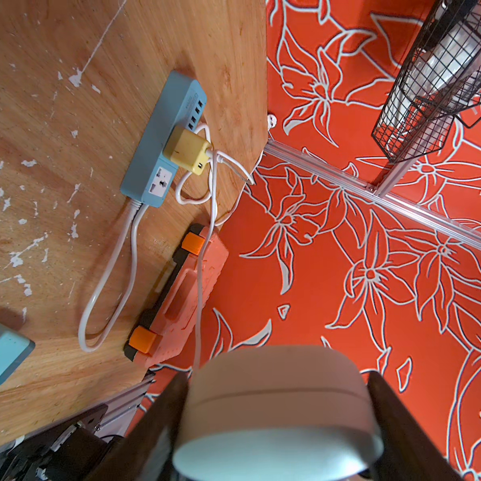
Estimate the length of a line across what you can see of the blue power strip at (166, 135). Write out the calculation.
Real size ≈ 15.5 cm
Edge pixels: (138, 200), (193, 78)
Size in the image = √((193 − 138)² + (200 − 78)²) = 134 px
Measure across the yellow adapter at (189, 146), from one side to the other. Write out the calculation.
Real size ≈ 4.1 cm
Edge pixels: (180, 166), (196, 134)
Size in the image = √((196 − 180)² + (166 − 134)²) = 36 px
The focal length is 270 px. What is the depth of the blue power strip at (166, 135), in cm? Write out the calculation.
Distance = focal length × real size ÷ size in the image = 270 × 15.5 ÷ 134 = 31.2 cm
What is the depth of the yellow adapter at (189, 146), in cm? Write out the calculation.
Distance = focal length × real size ÷ size in the image = 270 × 4.1 ÷ 36 = 30.8 cm
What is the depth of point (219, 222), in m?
0.709
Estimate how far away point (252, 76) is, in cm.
56.2
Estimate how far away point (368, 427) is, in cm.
6.8
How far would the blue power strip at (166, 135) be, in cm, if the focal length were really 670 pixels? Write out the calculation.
Distance = focal length × real size ÷ size in the image = 670 × 15.5 ÷ 134 = 77.5 cm
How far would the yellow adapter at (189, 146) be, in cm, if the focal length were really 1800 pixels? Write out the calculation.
Distance = focal length × real size ÷ size in the image = 1800 × 4.1 ÷ 36 = 205.0 cm
